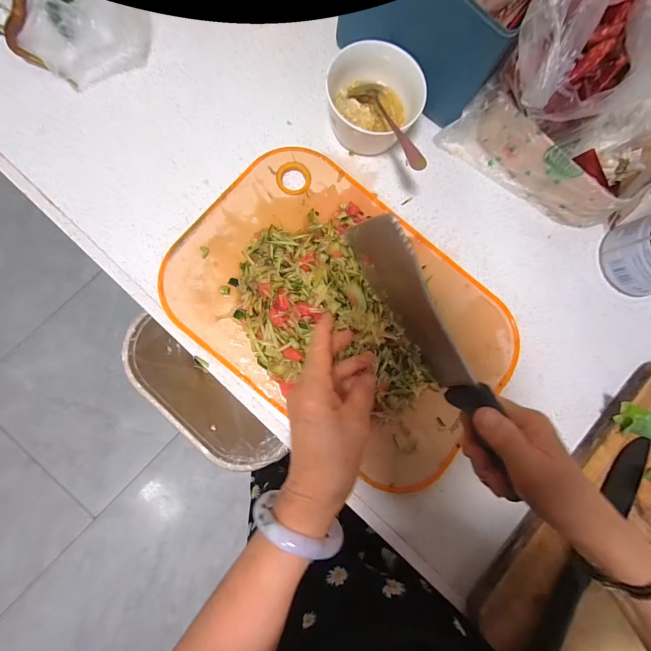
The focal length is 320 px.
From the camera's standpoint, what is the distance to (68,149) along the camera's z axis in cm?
38.6

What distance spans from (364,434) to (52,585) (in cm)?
135.0

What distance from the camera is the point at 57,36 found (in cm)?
37.1

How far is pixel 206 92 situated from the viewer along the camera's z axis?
40.8 cm

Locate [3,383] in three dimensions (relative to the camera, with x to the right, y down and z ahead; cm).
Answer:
(-101.9, 18.5, 101.6)

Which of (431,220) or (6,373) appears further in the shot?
(6,373)

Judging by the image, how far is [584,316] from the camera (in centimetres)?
42.1

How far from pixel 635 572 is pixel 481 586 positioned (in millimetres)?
198

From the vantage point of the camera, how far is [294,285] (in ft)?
1.205

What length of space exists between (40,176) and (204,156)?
190 millimetres

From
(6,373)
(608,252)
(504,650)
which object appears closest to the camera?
(504,650)

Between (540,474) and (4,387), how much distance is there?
55.50 inches

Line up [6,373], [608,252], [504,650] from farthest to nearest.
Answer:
[6,373] → [608,252] → [504,650]

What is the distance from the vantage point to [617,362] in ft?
1.385

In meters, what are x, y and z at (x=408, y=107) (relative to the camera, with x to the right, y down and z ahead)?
(0.101, -0.265, 0.391)

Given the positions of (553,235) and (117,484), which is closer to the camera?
(553,235)

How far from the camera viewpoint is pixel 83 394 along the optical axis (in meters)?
1.053

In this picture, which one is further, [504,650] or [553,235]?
[553,235]

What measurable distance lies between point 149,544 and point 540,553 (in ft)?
3.805

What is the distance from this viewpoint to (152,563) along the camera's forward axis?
1.028 meters

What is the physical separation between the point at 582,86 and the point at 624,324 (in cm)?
29.5

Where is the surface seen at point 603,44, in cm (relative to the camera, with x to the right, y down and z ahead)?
(28.0, -28.3, 32.3)

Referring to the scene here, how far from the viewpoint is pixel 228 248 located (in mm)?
379
